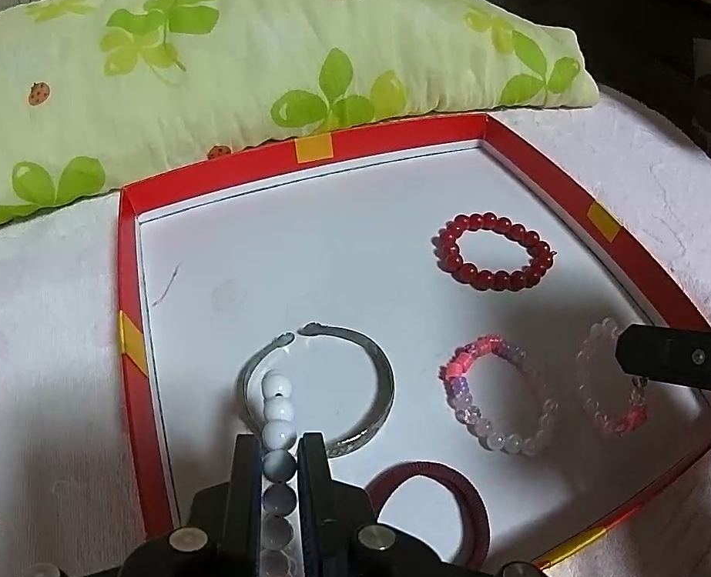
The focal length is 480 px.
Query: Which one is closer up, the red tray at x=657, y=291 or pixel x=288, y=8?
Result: the red tray at x=657, y=291
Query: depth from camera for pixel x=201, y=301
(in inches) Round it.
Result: 9 in
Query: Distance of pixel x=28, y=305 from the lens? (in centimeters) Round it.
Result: 23 cm
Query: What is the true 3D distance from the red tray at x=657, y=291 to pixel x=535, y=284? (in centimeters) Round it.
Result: 7 cm
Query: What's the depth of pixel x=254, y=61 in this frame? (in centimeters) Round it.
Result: 32 cm
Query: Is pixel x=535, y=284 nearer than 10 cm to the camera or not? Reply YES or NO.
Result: NO
